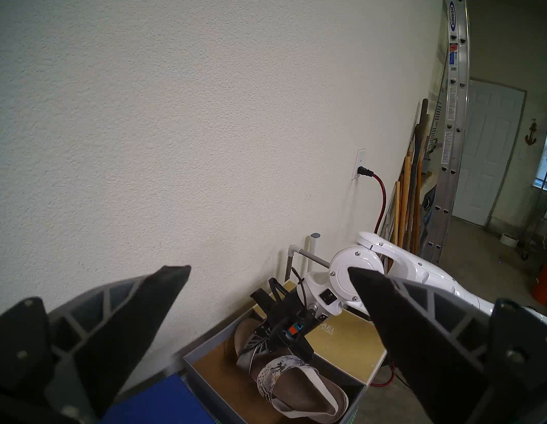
Is the spot at pixel (416, 53) at a shallower depth than the spot at pixel (187, 415)?
Answer: no
Is the spot at pixel (402, 103) at a shallower depth than the spot at pixel (476, 40)?
Answer: yes
Is the spot at pixel (323, 43) at a shallower depth than the spot at pixel (109, 262)?
Answer: no
Tell me the distance between the spot at pixel (323, 43) and the spot at pixel (402, 103). (in centimeters) No need to be exact.
Answer: 82
